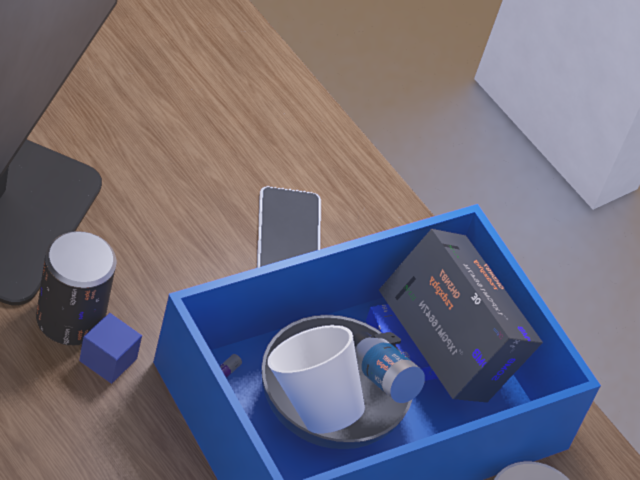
**Question:** Now find how far the box at (459, 316) is from the can at (74, 286).
**Answer:** distance from the can at (74, 286) to the box at (459, 316) is roughly 0.41 m

**Question:** camera to the box at (459, 316) distance pls
**Answer:** Along the camera's viewing axis, the box at (459, 316) is 2.27 m out.

**Question:** How distant is the phone at (287, 224) from the cup at (320, 377)?
**Answer:** From the cup at (320, 377) to the phone at (287, 224) it is 0.33 m.

**Question:** For this image, determine the depth of the can at (74, 286).
**Answer:** The image puts the can at (74, 286) at a depth of 2.20 m.

**Question:** What's the range from the camera to the phone at (287, 224)?
**Answer:** The scene depth at the phone at (287, 224) is 2.44 m.

**Question:** Checking: how far is the cup at (320, 377) from my camera right now?
**Answer:** The z-distance from the camera to the cup at (320, 377) is 2.15 m.

**Question:** The point at (59, 10) is how far from the camera?
**Answer:** The point at (59, 10) is at a depth of 2.25 m.

